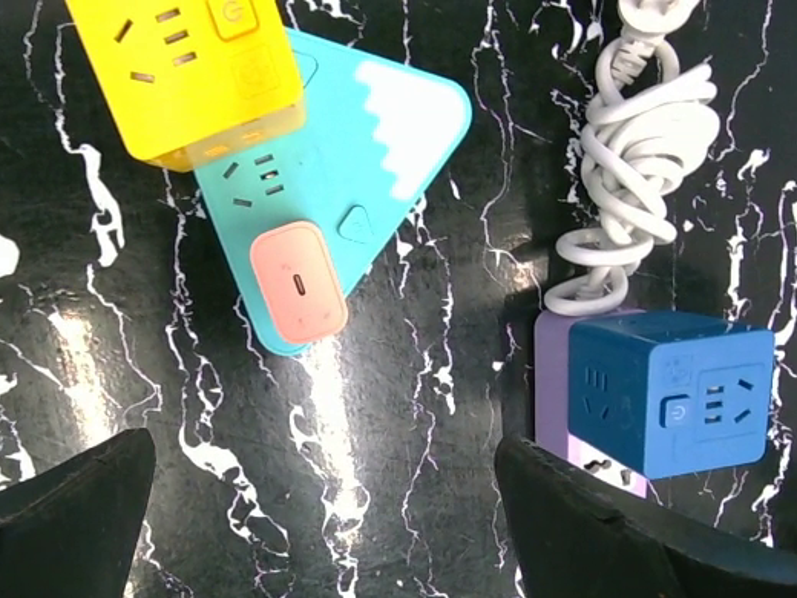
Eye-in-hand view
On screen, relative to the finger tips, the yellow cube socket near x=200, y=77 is higher.
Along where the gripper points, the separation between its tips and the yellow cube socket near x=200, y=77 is 0.10 meters.
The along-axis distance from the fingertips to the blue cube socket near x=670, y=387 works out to 0.07 meters.
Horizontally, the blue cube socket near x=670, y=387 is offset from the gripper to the right.
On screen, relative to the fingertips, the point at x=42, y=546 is lower.
